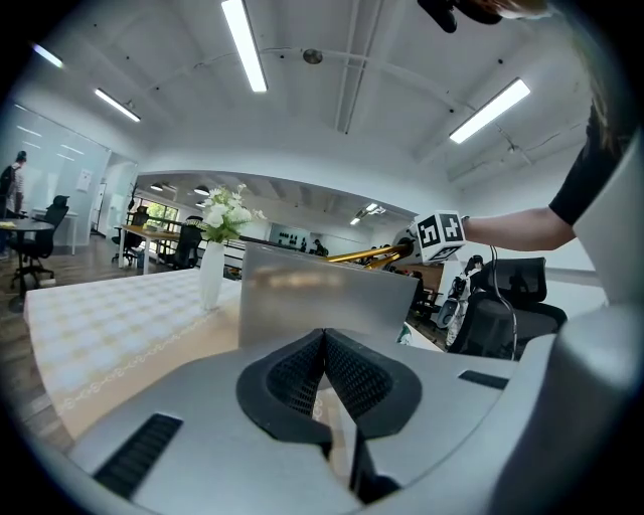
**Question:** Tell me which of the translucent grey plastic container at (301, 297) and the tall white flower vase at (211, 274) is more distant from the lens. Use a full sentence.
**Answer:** When the translucent grey plastic container at (301, 297) and the tall white flower vase at (211, 274) are compared by camera distance, the farther is the tall white flower vase.

